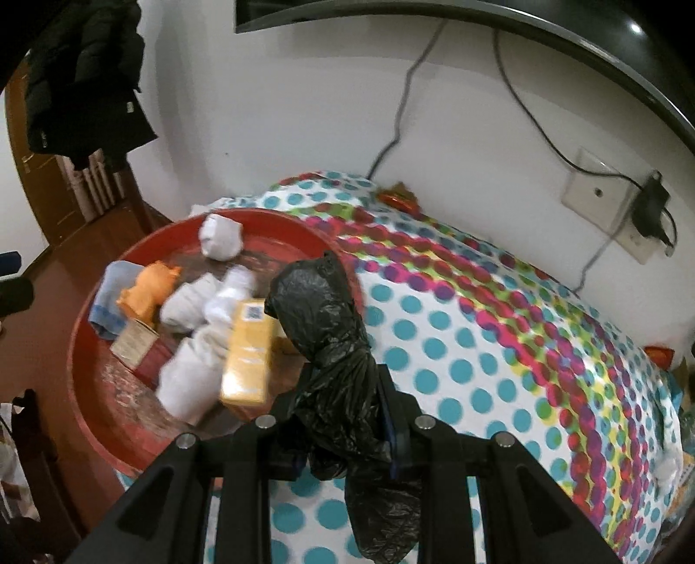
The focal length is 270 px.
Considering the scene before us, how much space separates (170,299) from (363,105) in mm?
380

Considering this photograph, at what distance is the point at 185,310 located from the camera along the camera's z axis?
0.722ft

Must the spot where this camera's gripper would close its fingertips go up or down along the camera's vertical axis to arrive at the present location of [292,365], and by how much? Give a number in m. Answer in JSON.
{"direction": "down", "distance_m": 0.021}

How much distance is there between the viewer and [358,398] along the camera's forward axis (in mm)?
92

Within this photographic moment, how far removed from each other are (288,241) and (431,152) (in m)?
0.243

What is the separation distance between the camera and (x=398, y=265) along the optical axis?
0.316 m

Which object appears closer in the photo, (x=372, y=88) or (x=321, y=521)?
(x=321, y=521)

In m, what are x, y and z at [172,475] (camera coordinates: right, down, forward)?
(-0.048, 0.050, 0.052)

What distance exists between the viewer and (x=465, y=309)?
10.84 inches

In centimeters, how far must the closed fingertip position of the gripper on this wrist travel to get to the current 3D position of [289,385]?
10.3

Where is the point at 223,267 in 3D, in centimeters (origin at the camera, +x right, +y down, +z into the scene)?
(-14.7, -3.9, 30.4)

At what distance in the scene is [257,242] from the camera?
33.5 centimetres

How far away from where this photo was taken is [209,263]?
30.9 centimetres

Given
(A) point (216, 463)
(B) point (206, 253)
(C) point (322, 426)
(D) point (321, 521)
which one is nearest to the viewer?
(A) point (216, 463)

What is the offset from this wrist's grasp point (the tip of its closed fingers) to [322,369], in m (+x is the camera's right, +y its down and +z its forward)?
(-0.009, -0.009, -0.026)

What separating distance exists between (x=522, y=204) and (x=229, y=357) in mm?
388

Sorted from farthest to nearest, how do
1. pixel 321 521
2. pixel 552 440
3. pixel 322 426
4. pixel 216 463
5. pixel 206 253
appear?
pixel 206 253 → pixel 552 440 → pixel 321 521 → pixel 322 426 → pixel 216 463

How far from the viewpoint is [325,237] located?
0.937ft

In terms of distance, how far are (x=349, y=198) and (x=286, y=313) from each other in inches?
11.96

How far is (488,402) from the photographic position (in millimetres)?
206

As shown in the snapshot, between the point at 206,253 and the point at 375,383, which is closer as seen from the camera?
the point at 375,383

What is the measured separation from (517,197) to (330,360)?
348 mm

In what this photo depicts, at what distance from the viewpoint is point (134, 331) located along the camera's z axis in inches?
7.27

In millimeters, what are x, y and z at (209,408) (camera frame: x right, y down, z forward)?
(-106, 86, 181)

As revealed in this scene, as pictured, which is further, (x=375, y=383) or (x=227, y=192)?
(x=227, y=192)

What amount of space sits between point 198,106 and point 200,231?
0.561 m

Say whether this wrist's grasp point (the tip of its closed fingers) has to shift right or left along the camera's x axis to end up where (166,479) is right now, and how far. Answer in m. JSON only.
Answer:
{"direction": "left", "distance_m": 0.050}
